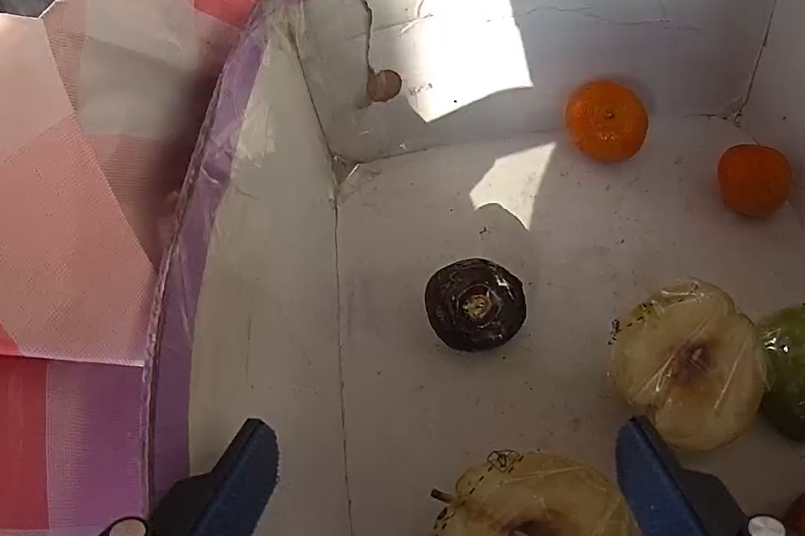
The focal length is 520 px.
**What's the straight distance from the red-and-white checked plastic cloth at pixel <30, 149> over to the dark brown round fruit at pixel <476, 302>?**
roughly 15.9 cm

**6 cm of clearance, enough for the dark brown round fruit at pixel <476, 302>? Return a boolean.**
true

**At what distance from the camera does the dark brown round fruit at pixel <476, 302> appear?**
roughly 20.0 cm

